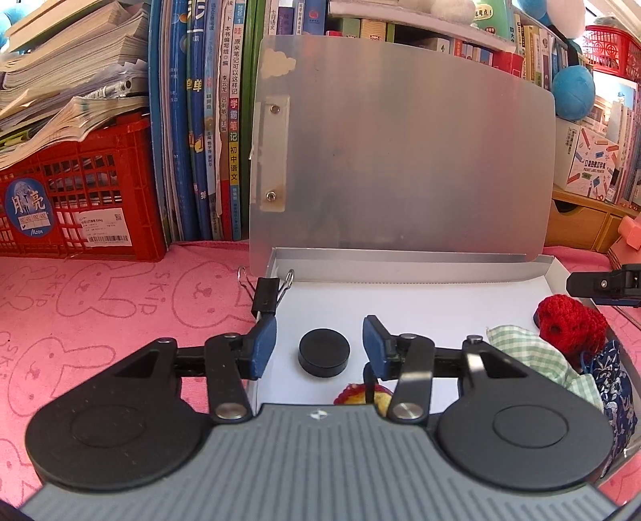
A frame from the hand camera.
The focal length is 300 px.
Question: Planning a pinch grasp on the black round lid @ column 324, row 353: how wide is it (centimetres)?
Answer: 3.1 centimetres

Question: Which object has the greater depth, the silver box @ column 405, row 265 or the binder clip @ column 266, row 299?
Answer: the silver box

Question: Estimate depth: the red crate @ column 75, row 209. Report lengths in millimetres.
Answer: 227 millimetres

